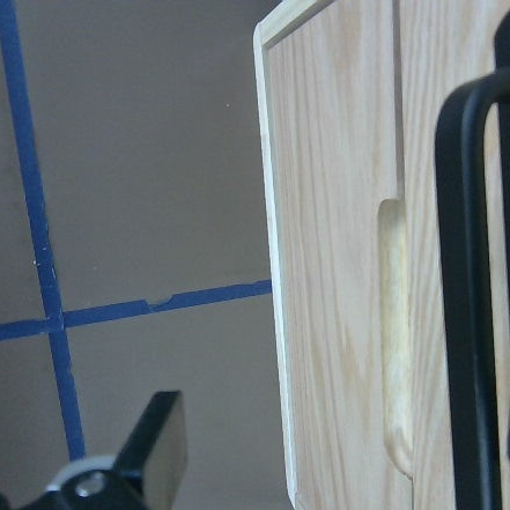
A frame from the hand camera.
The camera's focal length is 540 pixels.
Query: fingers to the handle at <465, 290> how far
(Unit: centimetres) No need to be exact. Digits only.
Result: 5
